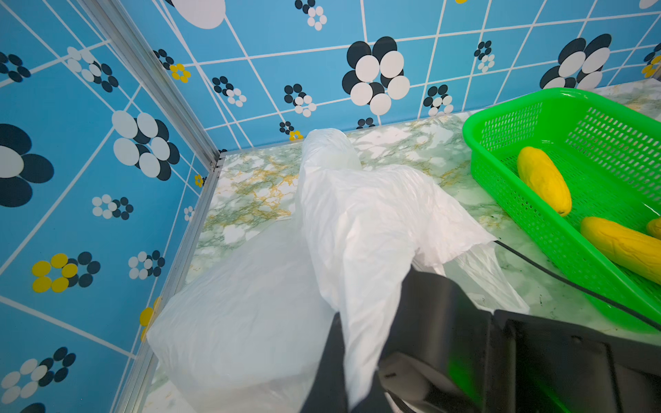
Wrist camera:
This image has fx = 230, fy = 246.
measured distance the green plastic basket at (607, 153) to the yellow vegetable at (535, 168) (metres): 0.157
